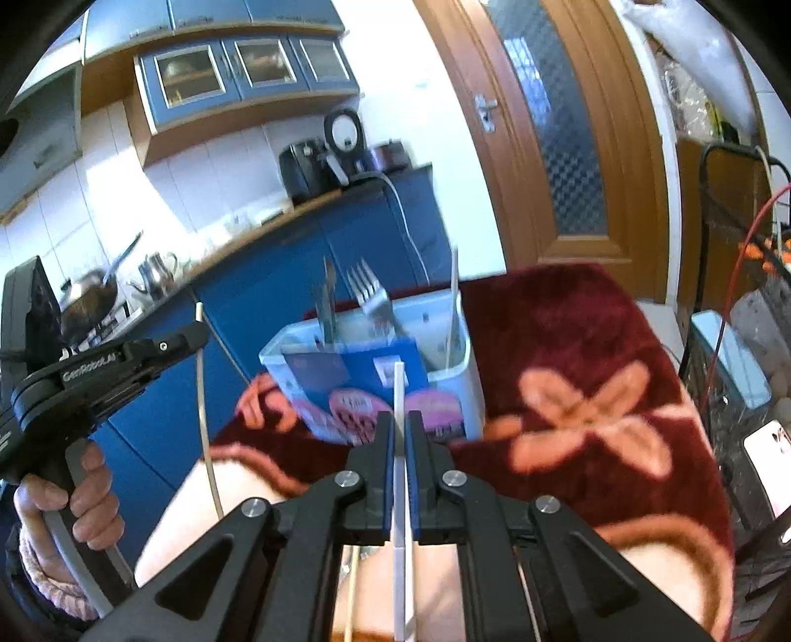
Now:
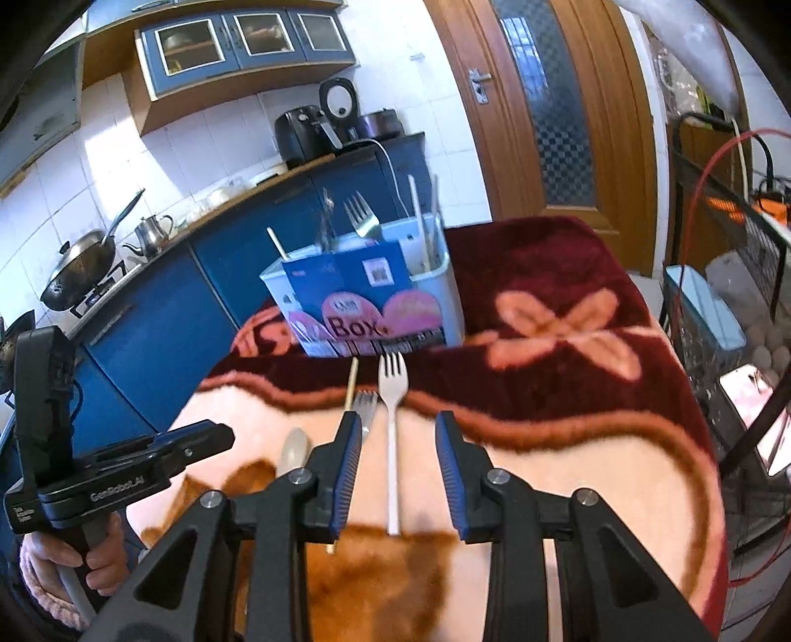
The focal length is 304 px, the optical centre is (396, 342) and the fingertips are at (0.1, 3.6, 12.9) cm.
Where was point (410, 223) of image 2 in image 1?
[425, 304]
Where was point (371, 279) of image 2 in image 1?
[383, 378]
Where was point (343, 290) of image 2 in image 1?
[352, 386]
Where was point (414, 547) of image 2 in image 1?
out of view
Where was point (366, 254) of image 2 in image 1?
[376, 353]
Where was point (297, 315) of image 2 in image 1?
[302, 402]
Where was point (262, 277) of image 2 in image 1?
[262, 358]
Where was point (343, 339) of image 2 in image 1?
[354, 431]
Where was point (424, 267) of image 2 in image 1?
[441, 353]
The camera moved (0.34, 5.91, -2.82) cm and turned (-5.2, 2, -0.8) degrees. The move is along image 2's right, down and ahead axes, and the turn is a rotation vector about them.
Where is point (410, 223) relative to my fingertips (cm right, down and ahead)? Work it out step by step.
Match in image 1: (425, 304)
Lens distortion: too large to triangulate
Depth ≈ 28.0 cm
Right of the camera ≈ 1.4 cm
Down from the camera ≈ -11.6 cm
From the fingertips = (right, down, depth) − fingertips = (1.4, -11.6, 28.0) − (0.1, 3.6, 12.9) = (1.3, -15.2, 15.1) cm
Would closing now pinch that exact spot? no
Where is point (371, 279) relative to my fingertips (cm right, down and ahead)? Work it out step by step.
Match in image 1: (383, 378)
Lens distortion: small
Without the rotation = (383, 378) rotated by (5.2, -2, 0.8) degrees = (372, 350)
Disparity in y = 350 − 279 = 71 px
Pixels from centre = 350 − 342 = 8 px
Depth = (focal length × move down − pixels from centre × move ahead) / disparity = (304 × 5.91 − 8 × (-2.82)) / 71 = (1796.64 − (-22.56)) / 71 = 1819.2 / 71 = 25.6 cm
Right of the camera ≈ -2.2 cm
Down from the camera ≈ -5.5 cm
From the fingertips = (right, down, depth) − fingertips = (-2.2, -5.5, 25.6) − (0.1, 3.6, 12.9) = (-2.3, -9.1, 12.7) cm
Would closing now pinch that exact spot? no
